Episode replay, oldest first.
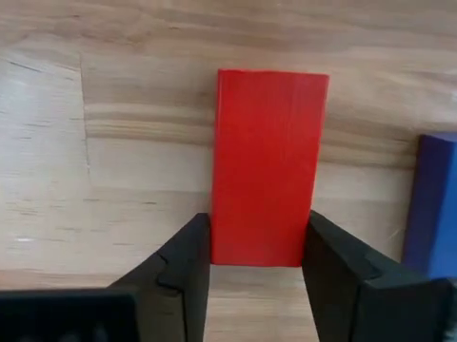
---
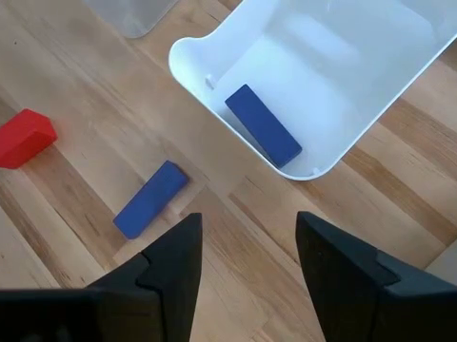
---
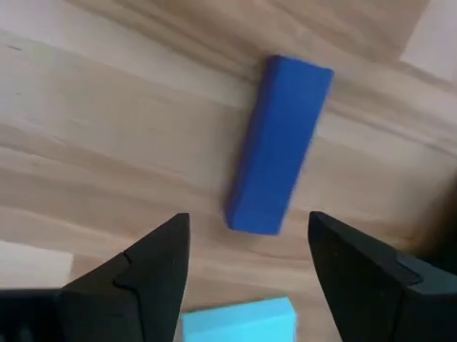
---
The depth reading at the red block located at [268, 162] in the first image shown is 3.5 inches.
